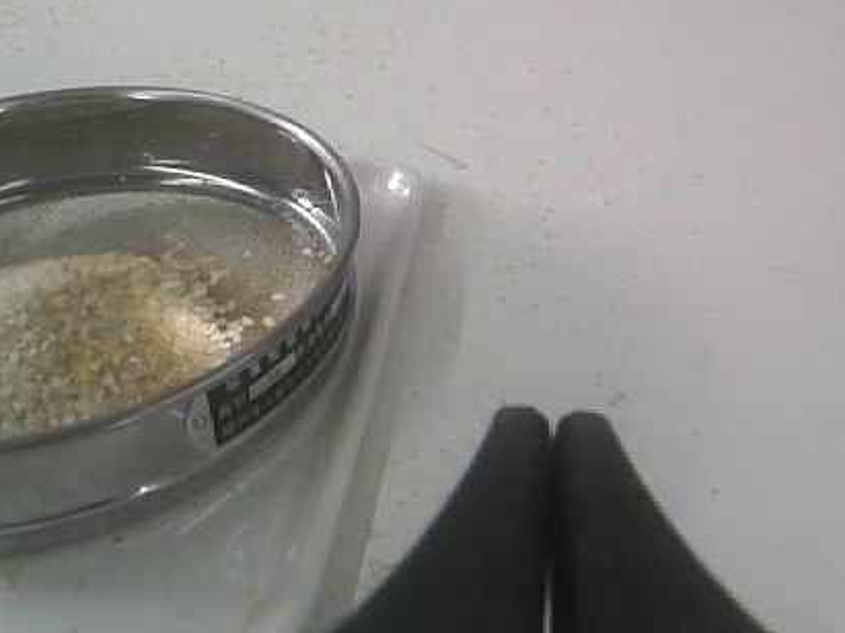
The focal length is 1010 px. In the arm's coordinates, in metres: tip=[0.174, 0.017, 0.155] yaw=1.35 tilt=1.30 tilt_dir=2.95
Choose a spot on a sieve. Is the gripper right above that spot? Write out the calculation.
Sieve: at (288, 356)
Spot straight below the gripper: below the picture
Gap right in the picture ~ -0.097 m
Gap up in the picture ~ 0.169 m
Picture right, in the arm's axes = (cos(yaw), sin(yaw)) = (cos(1.35), sin(1.35)) = (0.219, 0.976)
Picture up, in the arm's axes = (-sin(yaw), cos(yaw)) = (-0.976, 0.219)
Move = gap right * picture right + gap up * picture up = -0.097 * (0.219, 0.976) + 0.169 * (-0.976, 0.219) = (-0.186, -0.058) m
New position = tip + move = (0.174, 0.017) + (-0.186, -0.058) = (-0.012, -0.041) m
Distance to move = sqrt((-0.186)**2 + (-0.058)**2) = 0.195 m
Lined up (within 0.02 m)? 0.195 >= 0.02, so no
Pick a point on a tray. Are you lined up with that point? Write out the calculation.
Tray: at (206, 605)
Spot straight below the gripper: below the picture
Gap right in the picture ~ -0.115 m
Gap up in the picture ~ 0.099 m
Picture right, in the arm's axes = (cos(yaw), sin(yaw)) = (cos(1.35), sin(1.35)) = (0.219, 0.976)
Picture up, in the arm's axes = (-sin(yaw), cos(yaw)) = (-0.976, 0.219)
Move = gap right * picture right + gap up * picture up = -0.115 * (0.219, 0.976) + 0.099 * (-0.976, 0.219) = (-0.122, -0.091) m
New position = tip + move = (0.174, 0.017) + (-0.122, -0.091) = (0.052, -0.074) m
Distance to move = sqrt((-0.122)**2 + (-0.091)**2) = 0.152 m
Lined up (within 0.02 m)? 0.152 >= 0.02, so no
